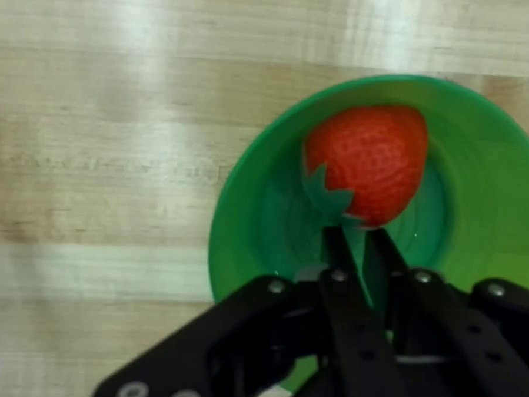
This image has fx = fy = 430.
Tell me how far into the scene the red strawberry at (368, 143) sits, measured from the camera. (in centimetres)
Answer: The camera is 14.6 centimetres from the red strawberry at (368, 143).
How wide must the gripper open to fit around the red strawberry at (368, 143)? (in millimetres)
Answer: It measures about 40 millimetres.
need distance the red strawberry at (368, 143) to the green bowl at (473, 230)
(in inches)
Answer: Around 2.7 inches.
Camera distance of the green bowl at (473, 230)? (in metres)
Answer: Estimated at 0.182 metres.
